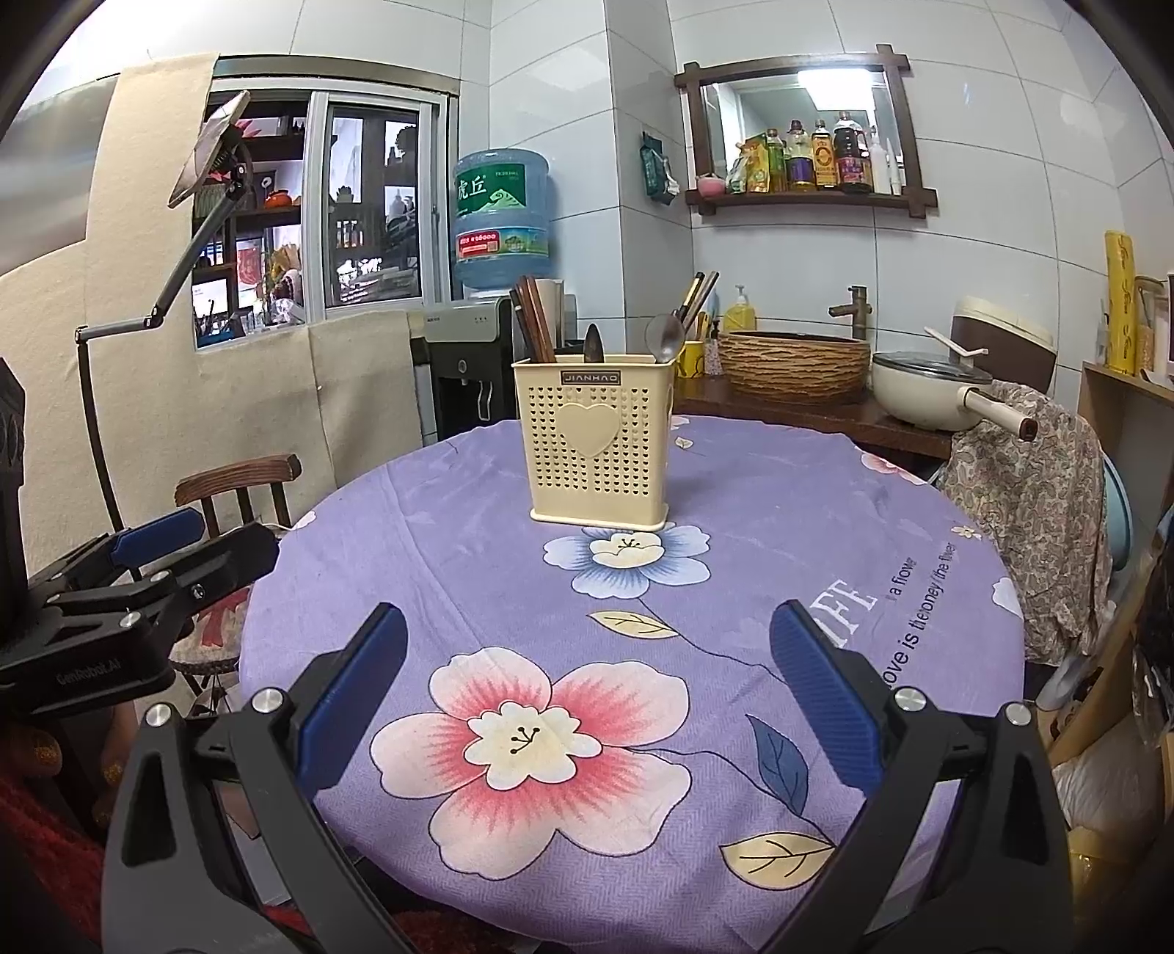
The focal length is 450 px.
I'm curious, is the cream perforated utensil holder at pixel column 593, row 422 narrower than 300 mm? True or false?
True
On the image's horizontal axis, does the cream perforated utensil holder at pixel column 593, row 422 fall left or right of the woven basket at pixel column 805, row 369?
left
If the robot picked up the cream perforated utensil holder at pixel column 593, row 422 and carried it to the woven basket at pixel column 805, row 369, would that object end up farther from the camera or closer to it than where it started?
farther
